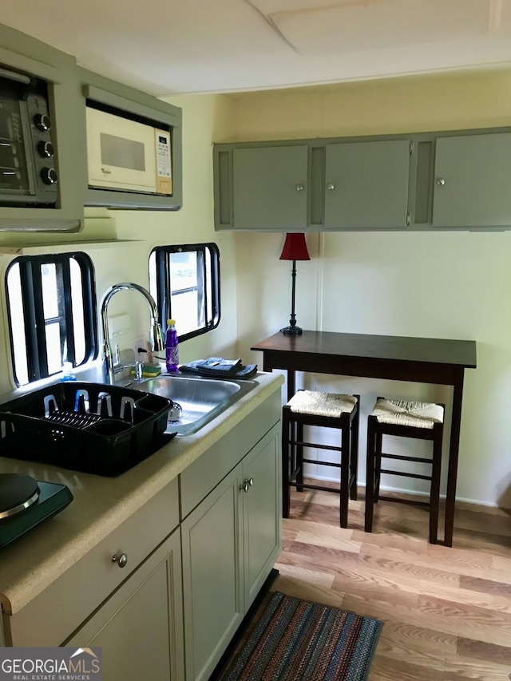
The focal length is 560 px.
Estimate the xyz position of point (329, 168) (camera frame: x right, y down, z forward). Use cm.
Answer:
(39, -91, 299)

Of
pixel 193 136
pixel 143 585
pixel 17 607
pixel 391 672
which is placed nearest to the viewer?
pixel 17 607

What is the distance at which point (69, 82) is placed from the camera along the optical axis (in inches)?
53.5

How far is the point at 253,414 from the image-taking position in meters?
2.19

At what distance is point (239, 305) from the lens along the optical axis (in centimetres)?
365

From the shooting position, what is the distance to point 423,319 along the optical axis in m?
3.31

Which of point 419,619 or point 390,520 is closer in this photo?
point 419,619

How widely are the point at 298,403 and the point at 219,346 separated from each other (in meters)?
0.63

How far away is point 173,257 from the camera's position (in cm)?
291

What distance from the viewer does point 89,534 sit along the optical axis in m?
1.21

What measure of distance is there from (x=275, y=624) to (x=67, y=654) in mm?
1376

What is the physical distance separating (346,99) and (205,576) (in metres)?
2.62

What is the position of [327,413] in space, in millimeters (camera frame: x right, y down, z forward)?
(394, 396, 3059)

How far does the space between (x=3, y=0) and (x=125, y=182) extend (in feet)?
1.69

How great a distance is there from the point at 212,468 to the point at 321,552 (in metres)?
1.34

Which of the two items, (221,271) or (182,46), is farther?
(221,271)

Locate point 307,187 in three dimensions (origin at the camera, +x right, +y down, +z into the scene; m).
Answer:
(0.28, -0.83, 3.05)

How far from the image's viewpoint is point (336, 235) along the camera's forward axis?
3.39 meters

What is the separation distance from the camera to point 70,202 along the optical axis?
4.63 ft

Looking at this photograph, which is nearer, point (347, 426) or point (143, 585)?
point (143, 585)

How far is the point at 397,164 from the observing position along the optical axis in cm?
287

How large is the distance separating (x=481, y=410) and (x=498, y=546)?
2.45ft

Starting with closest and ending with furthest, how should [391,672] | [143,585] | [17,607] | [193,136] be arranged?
[17,607], [143,585], [391,672], [193,136]
